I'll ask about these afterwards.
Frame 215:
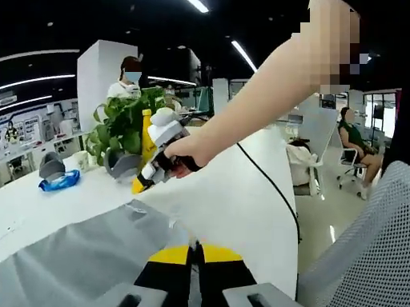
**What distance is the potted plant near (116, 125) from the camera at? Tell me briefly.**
The depth of the potted plant near (116, 125) is 20.3 inches.

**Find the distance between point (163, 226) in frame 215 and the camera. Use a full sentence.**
From where the picture was taken, point (163, 226) in frame 215 is about 11.2 inches away.

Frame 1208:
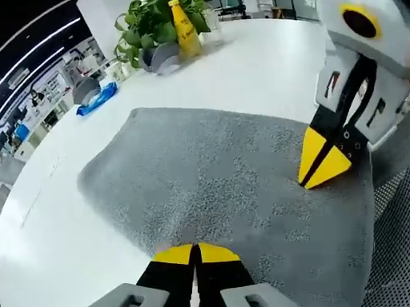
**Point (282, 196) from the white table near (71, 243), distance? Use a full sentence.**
In the real scene, point (282, 196) and the white table near (71, 243) are separated by 10.5 inches, point to point.

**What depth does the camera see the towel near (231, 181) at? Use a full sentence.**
The estimated depth of the towel near (231, 181) from the camera is 5.5 inches.

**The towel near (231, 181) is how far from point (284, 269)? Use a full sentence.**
The estimated distance from the towel near (231, 181) to point (284, 269) is 3.4 inches.

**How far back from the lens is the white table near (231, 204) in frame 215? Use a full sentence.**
The camera's distance to the white table near (231, 204) in frame 215 comes out to 14.0 inches.

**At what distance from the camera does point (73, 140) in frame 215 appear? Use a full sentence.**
Along the camera's viewing axis, point (73, 140) in frame 215 is 126.7 inches out.

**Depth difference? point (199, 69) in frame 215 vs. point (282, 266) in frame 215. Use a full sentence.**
Relative to the camera, point (199, 69) in frame 215 is deeper than point (282, 266) in frame 215 by 64.9 inches.

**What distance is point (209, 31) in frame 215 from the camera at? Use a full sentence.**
The distance between the lens and point (209, 31) in frame 215 is 116.5 inches.

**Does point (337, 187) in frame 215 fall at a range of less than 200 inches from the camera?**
yes

